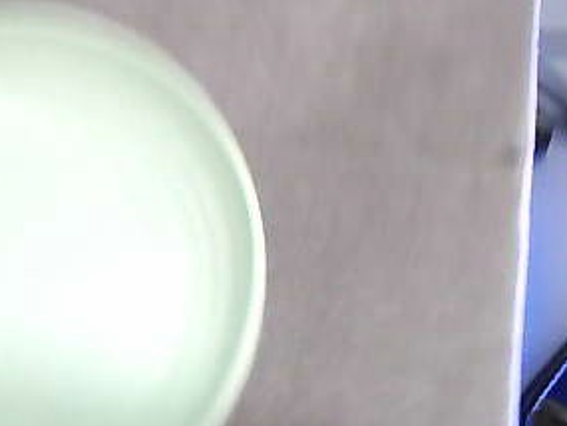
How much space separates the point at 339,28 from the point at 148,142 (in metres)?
0.156

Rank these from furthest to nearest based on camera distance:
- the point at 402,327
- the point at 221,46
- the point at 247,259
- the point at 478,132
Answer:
the point at 221,46, the point at 478,132, the point at 402,327, the point at 247,259

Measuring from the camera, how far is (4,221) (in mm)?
309

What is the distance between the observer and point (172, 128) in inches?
12.09

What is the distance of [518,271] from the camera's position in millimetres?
367

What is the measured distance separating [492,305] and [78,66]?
0.185 meters

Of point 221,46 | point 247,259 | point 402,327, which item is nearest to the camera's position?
point 247,259

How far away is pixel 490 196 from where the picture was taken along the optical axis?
0.385 metres

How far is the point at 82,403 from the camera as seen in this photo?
289 millimetres

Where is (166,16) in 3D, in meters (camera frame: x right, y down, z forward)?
(-0.059, -0.098, 0.453)

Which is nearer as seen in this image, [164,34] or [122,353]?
[122,353]

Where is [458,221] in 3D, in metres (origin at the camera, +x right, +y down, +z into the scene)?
(0.073, 0.004, 0.382)

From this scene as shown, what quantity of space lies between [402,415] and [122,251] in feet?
0.422

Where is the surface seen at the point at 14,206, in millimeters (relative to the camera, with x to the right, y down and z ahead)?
(-94, -2, 310)

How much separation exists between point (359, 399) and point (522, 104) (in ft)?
0.483

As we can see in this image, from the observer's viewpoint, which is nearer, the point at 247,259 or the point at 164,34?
the point at 247,259

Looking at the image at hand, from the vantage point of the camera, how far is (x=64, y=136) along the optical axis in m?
0.316

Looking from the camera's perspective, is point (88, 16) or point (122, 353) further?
point (88, 16)

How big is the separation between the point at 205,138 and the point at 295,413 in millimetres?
123

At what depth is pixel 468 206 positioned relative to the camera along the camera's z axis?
384mm

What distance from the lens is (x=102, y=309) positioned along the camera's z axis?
0.302 meters

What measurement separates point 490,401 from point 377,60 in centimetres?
16.4

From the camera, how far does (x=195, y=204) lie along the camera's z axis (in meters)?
0.304
